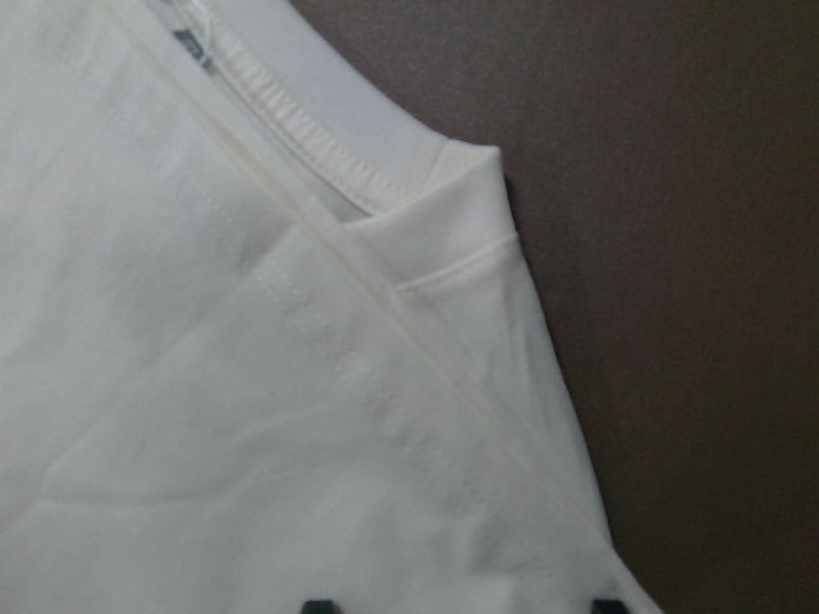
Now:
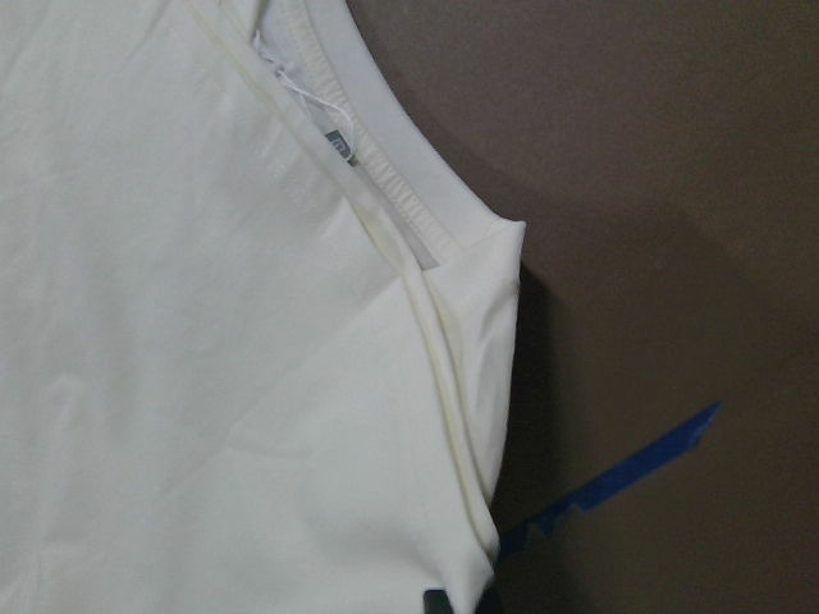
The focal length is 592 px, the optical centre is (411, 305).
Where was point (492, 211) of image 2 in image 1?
moved
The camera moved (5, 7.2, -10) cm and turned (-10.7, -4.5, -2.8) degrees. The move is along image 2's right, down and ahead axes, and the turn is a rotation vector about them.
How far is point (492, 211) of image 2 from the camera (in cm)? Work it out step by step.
In image 1: it moved, so can't triangulate
Depth ≈ 22.1 cm
